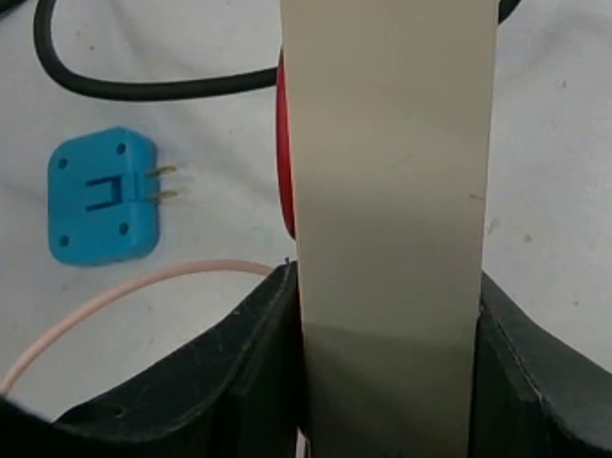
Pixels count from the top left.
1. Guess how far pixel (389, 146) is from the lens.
about 93 millimeters
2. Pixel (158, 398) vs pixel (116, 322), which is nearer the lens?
pixel (158, 398)
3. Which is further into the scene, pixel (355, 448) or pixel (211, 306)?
pixel (211, 306)
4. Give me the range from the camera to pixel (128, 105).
about 372 millimeters
